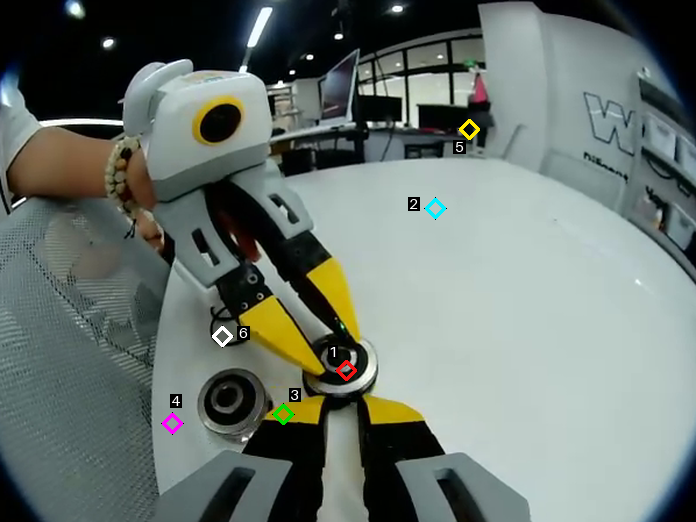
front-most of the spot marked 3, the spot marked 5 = The spot marked 3
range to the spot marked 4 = 10 centimeters
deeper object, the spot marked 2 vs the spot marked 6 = The spot marked 2
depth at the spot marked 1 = 12 centimeters
